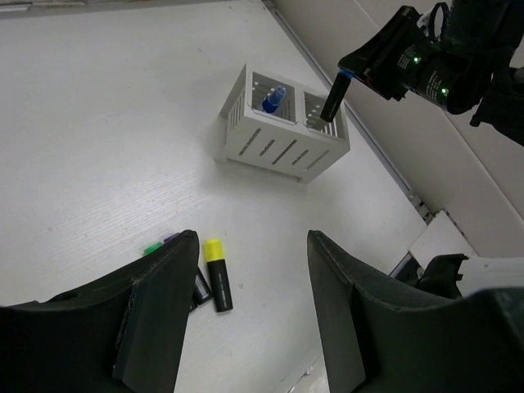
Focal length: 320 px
Could you tell me how long the white slotted organiser at pixel <290, 141> is in the real world? A rough figure will do.
around 231 mm
Camera distance of the white slotted organiser at pixel <290, 141>? A rough figure will do.
around 500 mm
I'd like the distance from the camera to the yellow-capped highlighter at pixel <214, 254>. A rough figure will do.
around 469 mm
